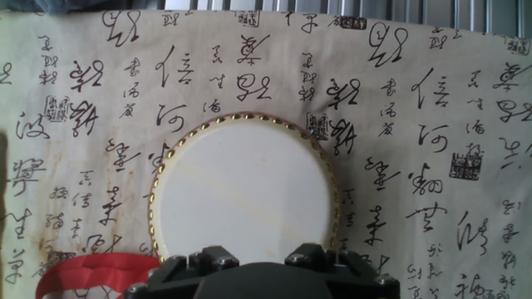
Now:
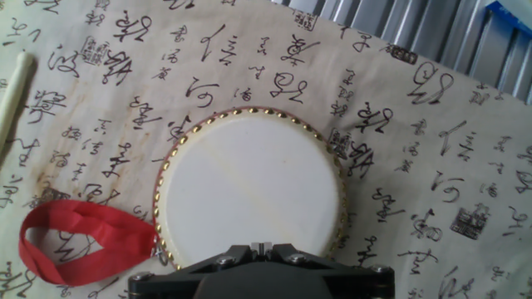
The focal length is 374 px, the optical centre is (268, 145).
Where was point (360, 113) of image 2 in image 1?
[328, 91]
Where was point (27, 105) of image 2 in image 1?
[8, 179]
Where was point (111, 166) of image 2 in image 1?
[106, 213]
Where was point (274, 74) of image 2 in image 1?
[235, 78]
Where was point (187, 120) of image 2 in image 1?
[165, 147]
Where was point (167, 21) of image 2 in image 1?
[118, 58]
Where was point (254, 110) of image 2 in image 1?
[221, 120]
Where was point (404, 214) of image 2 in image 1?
[400, 176]
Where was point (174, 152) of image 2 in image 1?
[155, 182]
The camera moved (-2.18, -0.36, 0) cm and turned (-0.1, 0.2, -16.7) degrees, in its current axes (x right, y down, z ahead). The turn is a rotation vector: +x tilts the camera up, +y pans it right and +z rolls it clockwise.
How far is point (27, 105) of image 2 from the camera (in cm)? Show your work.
Same point in image 1: (8, 179)
Lens distortion: small
Without the rotation = (8, 179) rotated by (0.1, -0.2, 16.7) degrees = (7, 102)
Parallax in x = 7 - 27 = -20 px
Pixels from centre = 7 - 268 = -261 px
Depth = (focal length * move right - pixels from centre * move ahead) / parallax = (374 * (-2.18) - (-261) * 0) / (-20) = (-815.32 - 0) / (-20) = -815.32 / (-20) = 40.8 cm
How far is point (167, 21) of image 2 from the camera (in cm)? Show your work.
Same point in image 1: (118, 58)
Lens distortion: small
Without the rotation = (118, 58) rotated by (0.1, -0.2, 16.7) degrees = (148, 18)
Parallax in x = 148 - 167 = -19 px
Pixels from centre = 148 - 268 = -120 px
Depth = (focal length * move right - pixels from centre * move ahead) / parallax = (374 * (-2.18) - (-120) * 0) / (-19) = (-815.32 - 0) / (-19) = -815.32 / (-19) = 42.9 cm
